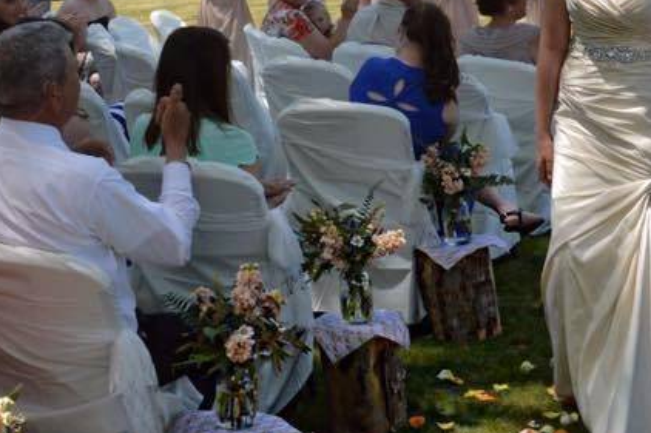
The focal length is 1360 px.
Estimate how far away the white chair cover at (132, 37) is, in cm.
966.4
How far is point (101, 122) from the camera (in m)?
6.215
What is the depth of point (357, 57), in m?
8.188
